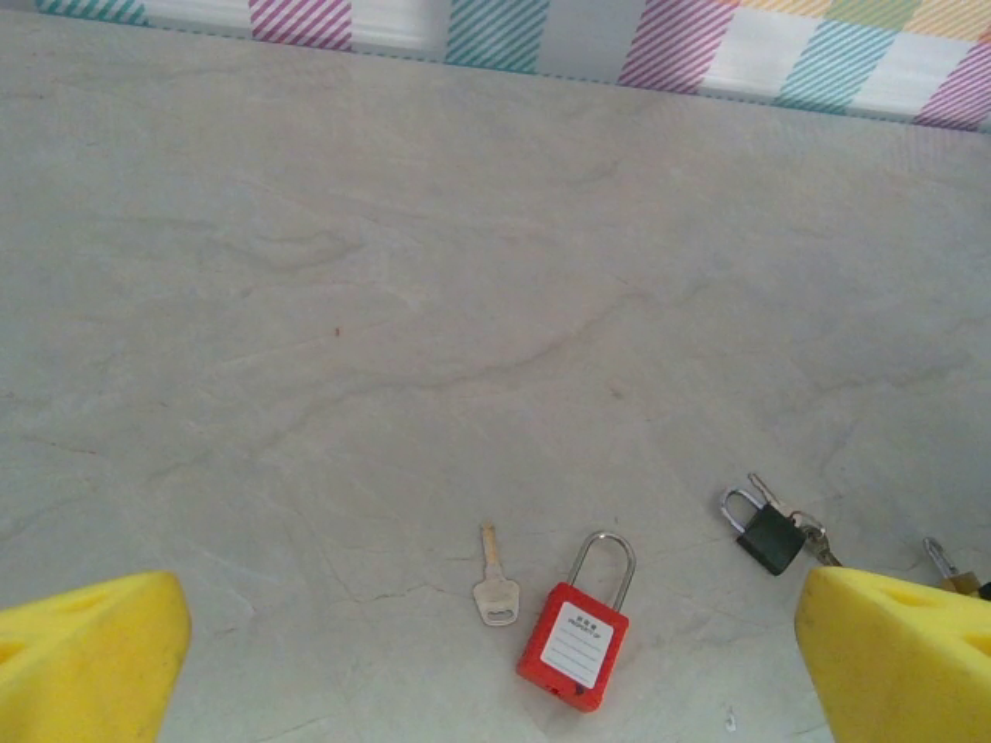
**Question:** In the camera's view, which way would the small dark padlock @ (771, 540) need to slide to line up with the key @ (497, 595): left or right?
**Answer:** Left.

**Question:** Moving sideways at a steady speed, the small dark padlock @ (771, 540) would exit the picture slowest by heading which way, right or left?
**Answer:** Left.

